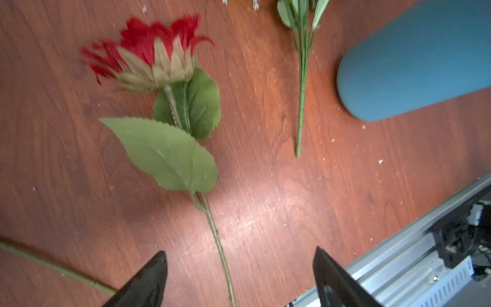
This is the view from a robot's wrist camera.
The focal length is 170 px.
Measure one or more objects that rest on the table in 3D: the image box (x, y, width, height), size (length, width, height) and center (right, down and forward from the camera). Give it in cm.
red artificial flower: [81, 15, 132, 76], [8.5, 3.4, 7.1], [-7.4, -6.5, 14.5] cm
green flower stem: [296, 18, 19, 139], [14.2, 2.8, 3.0], [6.6, -6.8, 20.9] cm

